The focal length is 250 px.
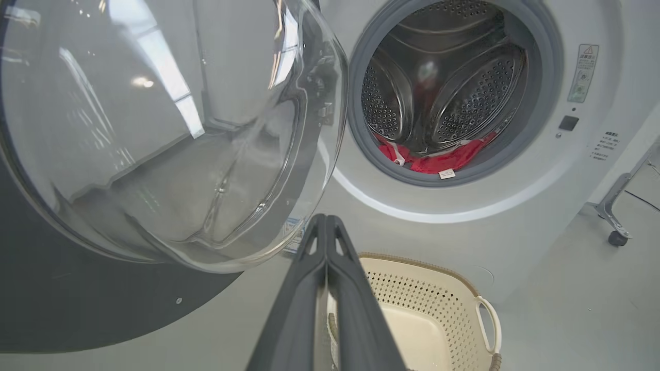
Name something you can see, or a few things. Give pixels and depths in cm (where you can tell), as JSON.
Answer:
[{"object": "clothes", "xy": [433, 161], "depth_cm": 46.2}, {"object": "washing machine door", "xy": [155, 128]}]

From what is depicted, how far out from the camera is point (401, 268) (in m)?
0.521

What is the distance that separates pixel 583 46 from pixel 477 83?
361mm

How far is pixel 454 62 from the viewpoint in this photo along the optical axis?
62.5cm

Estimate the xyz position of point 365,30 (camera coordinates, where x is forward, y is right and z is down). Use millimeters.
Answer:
(355, 49, -244)

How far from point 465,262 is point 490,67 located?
0.486 meters

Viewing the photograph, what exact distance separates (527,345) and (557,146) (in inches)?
20.12

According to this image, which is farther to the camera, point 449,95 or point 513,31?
point 449,95

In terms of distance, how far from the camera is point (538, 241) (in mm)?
463

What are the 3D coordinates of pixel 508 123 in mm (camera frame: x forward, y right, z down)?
(407, 290, -127)

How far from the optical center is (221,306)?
481 mm

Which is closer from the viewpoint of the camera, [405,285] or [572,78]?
[572,78]

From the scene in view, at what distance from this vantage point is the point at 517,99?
0.393 meters

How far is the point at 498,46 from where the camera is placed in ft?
1.902

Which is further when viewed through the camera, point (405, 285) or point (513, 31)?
point (405, 285)

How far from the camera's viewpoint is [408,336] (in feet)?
1.681

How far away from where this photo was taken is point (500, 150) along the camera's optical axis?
15.81 inches

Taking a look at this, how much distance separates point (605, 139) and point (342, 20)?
1.351 feet
